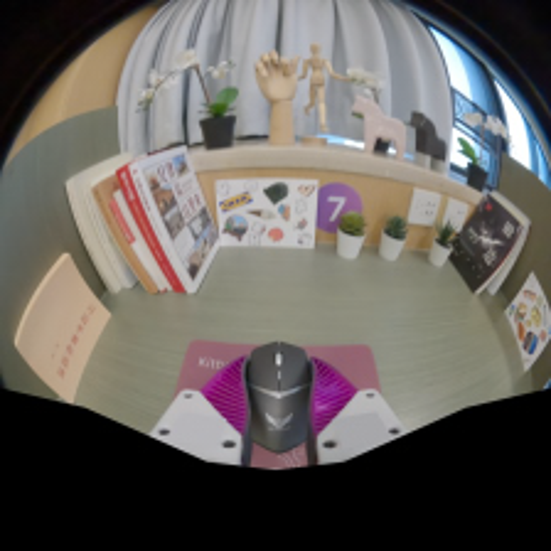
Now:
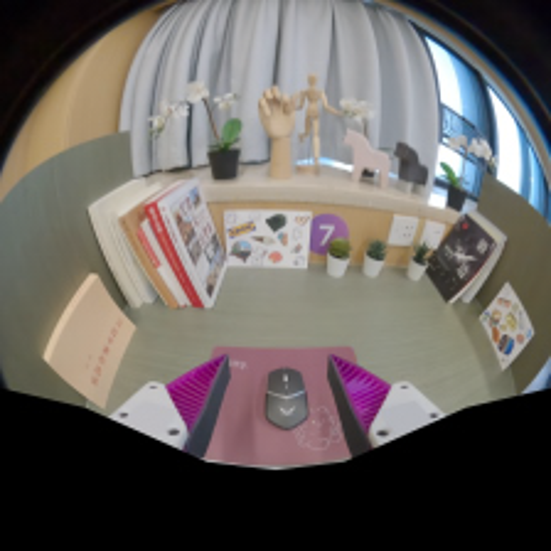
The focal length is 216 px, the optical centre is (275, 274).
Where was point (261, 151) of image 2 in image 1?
[263, 125]
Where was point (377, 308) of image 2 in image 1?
[398, 297]
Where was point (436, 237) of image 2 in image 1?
[459, 218]
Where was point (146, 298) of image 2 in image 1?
[124, 282]
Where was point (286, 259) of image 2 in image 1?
[289, 237]
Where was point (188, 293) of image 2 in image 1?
[166, 275]
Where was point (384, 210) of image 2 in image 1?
[403, 182]
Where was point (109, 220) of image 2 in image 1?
[84, 192]
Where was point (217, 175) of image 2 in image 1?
[210, 144]
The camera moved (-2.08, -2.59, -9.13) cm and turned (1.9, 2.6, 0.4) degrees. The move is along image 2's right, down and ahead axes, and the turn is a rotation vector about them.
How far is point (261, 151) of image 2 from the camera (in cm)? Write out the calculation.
Match in image 1: (263, 125)
Lens distortion: too large to triangulate
Depth by eye: about 68.4 cm
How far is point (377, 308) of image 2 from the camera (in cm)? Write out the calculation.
Match in image 1: (398, 297)
Lens distortion: too large to triangulate
Depth by eye: about 45.6 cm
